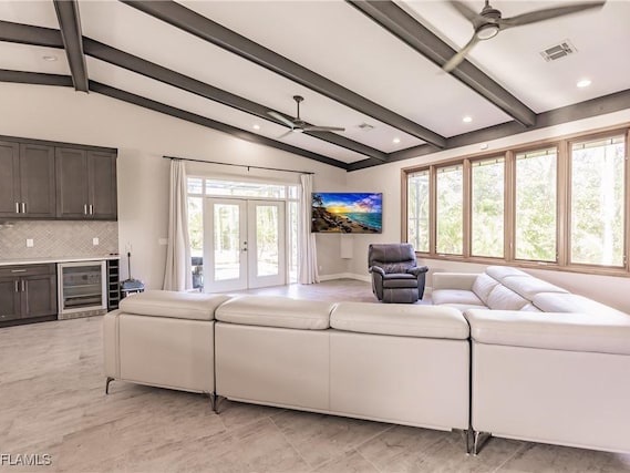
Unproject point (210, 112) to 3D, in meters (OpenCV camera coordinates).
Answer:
(-1.92, -2.31, 6.28)

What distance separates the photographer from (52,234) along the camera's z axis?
211 inches

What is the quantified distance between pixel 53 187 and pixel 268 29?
393 cm

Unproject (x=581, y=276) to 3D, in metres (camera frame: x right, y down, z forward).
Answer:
(3.59, 0.53, 4.32)

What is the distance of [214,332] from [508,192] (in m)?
5.02

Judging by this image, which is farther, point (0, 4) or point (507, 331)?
point (0, 4)

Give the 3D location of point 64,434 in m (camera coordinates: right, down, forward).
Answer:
(-1.57, 1.25, 2.17)

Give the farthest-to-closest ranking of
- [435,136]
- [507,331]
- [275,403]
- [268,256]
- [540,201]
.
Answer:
[268,256]
[435,136]
[540,201]
[275,403]
[507,331]

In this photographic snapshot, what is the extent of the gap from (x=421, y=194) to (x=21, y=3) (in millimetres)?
6459

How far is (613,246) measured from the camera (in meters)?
4.06

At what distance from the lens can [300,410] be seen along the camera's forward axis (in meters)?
2.23

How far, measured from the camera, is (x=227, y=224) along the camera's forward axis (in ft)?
22.8

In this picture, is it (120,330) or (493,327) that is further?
(120,330)

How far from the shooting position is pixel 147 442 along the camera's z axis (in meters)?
2.06

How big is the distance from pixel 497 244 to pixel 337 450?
4722mm

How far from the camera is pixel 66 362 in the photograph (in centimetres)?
338

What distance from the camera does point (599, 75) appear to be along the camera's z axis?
12.0ft

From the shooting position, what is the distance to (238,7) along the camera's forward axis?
338cm

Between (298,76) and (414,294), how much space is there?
3.65 meters

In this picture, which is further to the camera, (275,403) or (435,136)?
(435,136)

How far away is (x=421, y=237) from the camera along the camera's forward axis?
6.88m

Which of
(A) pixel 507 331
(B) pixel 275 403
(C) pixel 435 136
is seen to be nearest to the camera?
(A) pixel 507 331

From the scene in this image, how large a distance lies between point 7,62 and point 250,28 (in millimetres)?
3768
